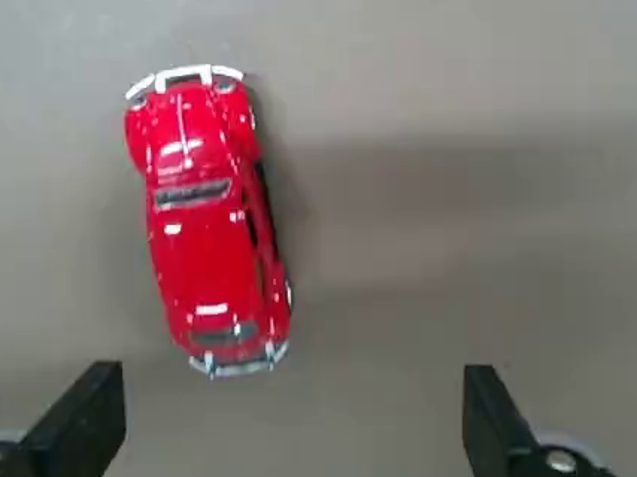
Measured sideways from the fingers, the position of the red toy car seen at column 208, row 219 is 3.3 centimeters to the left.
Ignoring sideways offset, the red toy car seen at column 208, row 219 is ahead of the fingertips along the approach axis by 4.3 centimeters.
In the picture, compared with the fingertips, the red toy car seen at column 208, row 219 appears higher.
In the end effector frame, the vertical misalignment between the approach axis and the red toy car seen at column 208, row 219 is 3.4 centimeters up.
